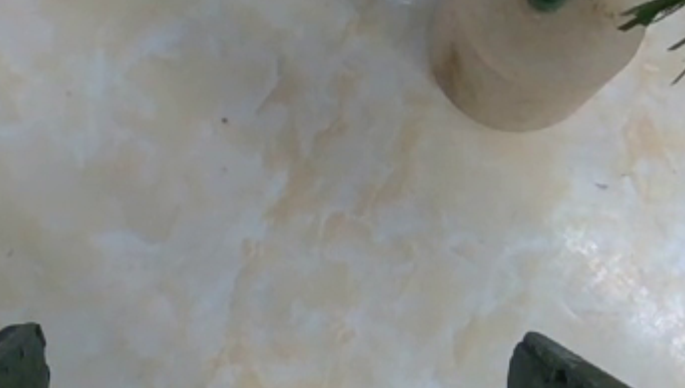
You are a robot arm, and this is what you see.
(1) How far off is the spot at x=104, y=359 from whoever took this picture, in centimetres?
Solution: ~33.4 centimetres
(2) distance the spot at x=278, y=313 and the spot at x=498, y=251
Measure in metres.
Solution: ~0.094 metres
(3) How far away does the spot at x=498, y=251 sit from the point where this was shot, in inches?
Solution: ~14.2 inches
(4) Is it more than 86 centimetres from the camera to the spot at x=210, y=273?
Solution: no
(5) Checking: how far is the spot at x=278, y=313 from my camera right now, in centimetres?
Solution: ~34.5 centimetres
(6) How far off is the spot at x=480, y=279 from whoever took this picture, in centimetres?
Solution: ~35.7 centimetres
